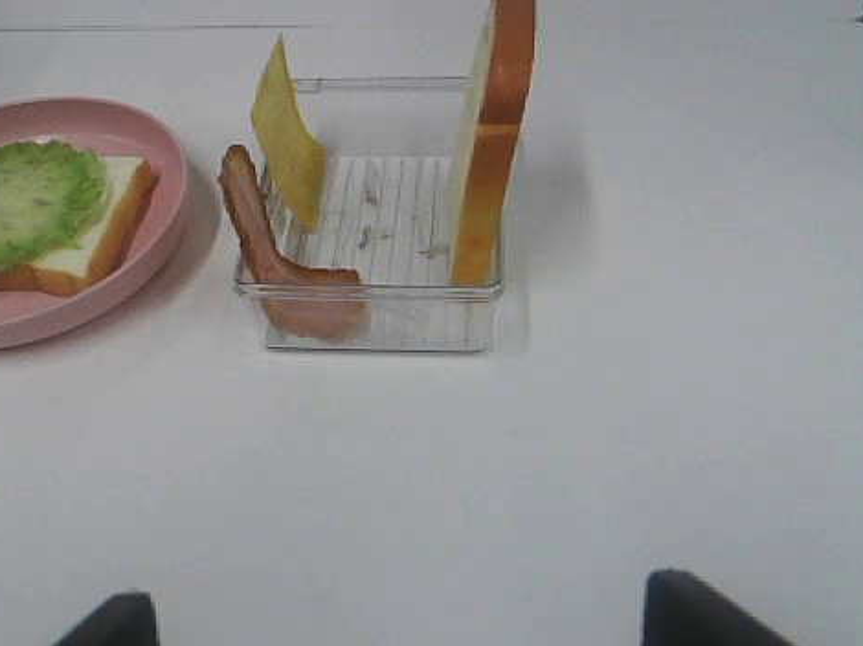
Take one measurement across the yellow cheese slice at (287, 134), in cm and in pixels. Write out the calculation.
Physical size ≈ 8.8 cm
Opposite edges: (263, 73), (319, 217)
Apparent size = sqrt((319 - 263)^2 + (217 - 73)^2) = 155 px
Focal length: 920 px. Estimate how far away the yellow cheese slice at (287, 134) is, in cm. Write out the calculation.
Distance = focal length * physical size / apparent size = 920 * 8.8 / 155 = 52.2 cm
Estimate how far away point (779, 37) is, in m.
0.65
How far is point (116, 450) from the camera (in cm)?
44.5
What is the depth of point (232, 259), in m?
0.53
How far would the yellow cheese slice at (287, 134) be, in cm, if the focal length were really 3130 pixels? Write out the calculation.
Distance = focal length * physical size / apparent size = 3130 * 8.8 / 155 = 177.7 cm
